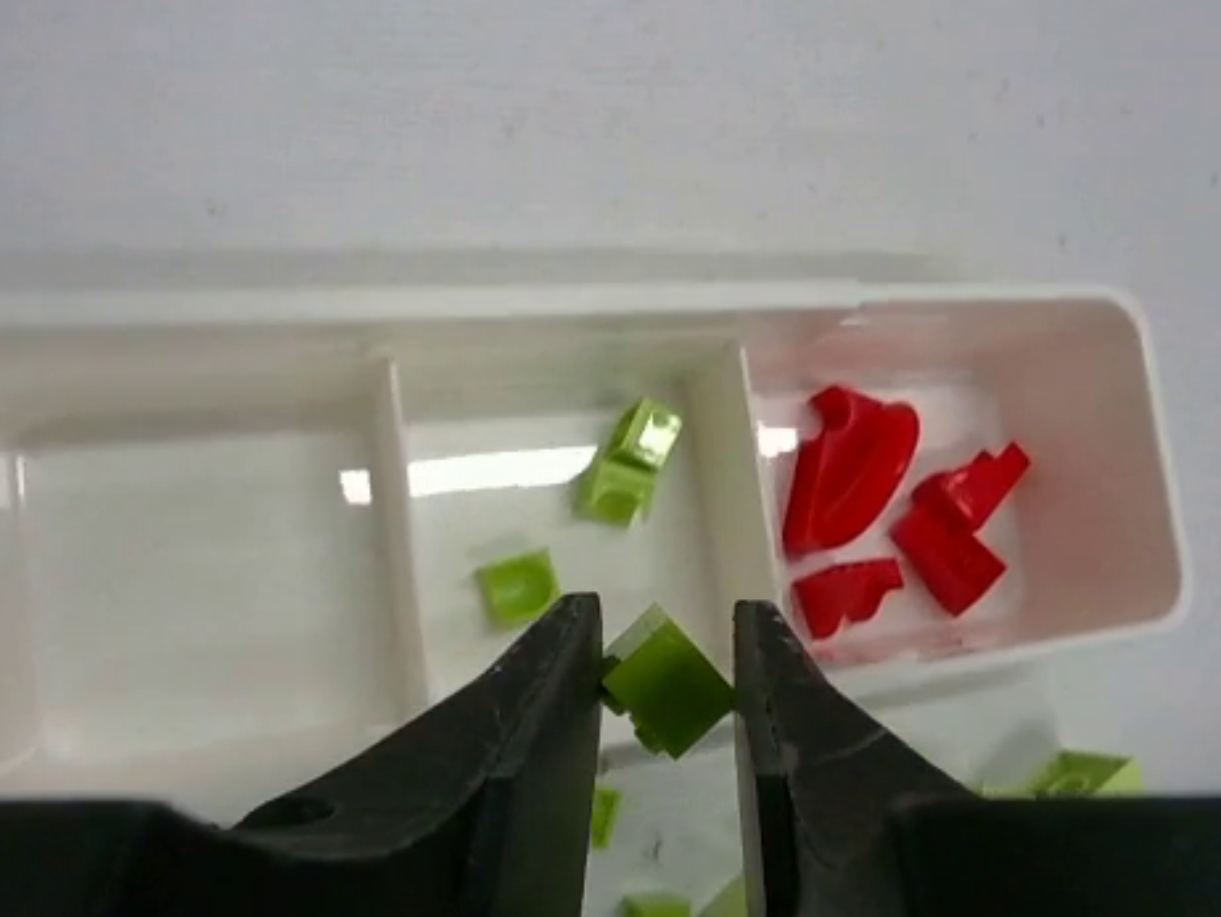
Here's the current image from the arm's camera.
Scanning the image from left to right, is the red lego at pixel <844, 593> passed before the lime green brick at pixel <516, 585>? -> no
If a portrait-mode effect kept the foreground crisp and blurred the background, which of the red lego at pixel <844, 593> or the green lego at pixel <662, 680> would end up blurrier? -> the red lego
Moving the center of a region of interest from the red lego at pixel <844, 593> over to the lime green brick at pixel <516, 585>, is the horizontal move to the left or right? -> left
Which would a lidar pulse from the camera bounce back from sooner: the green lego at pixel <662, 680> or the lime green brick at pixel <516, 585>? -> the green lego
